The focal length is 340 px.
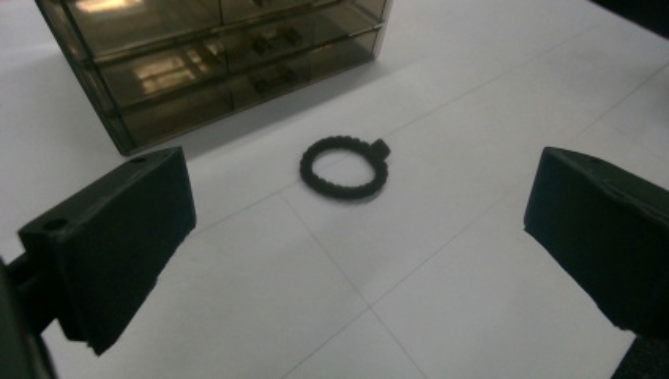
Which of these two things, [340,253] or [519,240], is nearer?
[340,253]

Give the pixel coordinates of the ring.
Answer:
(344,166)

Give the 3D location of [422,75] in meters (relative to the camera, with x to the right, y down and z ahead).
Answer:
(0.084, -0.107, 0.321)

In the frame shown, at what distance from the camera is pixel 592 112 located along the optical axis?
32.8 centimetres

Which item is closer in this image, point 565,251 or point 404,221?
point 565,251

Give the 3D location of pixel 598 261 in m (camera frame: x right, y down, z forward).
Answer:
(0.055, 0.015, 0.069)

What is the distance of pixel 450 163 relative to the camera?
0.852 feet

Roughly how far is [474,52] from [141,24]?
31.4cm

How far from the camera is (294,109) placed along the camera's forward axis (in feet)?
0.89

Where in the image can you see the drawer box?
(213, 54)

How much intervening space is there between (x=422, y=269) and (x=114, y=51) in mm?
207

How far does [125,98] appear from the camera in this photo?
0.644ft

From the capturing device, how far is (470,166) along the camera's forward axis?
0.856 ft

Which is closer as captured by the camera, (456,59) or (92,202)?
(92,202)

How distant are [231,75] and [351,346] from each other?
18.7 centimetres

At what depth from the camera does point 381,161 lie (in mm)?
242

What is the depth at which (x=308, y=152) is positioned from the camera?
0.782 ft

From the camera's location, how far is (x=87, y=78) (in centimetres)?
17.4

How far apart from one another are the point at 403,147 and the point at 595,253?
19.7 cm
